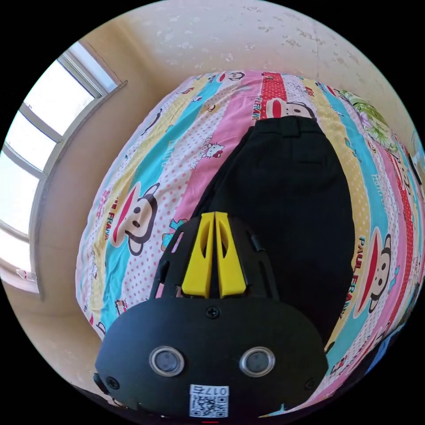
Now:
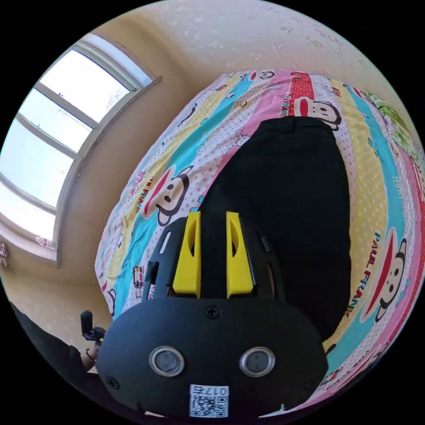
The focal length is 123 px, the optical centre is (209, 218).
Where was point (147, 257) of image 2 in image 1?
[127, 290]
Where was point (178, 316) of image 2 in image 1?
on the gripper
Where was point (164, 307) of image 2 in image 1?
on the gripper
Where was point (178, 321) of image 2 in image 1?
on the gripper
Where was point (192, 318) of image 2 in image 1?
on the gripper
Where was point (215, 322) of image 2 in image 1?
on the gripper
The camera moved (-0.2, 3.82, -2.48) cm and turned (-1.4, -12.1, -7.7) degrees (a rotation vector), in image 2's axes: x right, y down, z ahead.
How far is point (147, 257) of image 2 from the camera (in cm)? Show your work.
Same point in image 1: (127, 290)
Lens distortion: too large to triangulate
Depth: about 29.3 cm
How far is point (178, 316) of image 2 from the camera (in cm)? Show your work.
Same point in image 1: it moves with the camera, so can't triangulate
Depth: about 4.3 cm
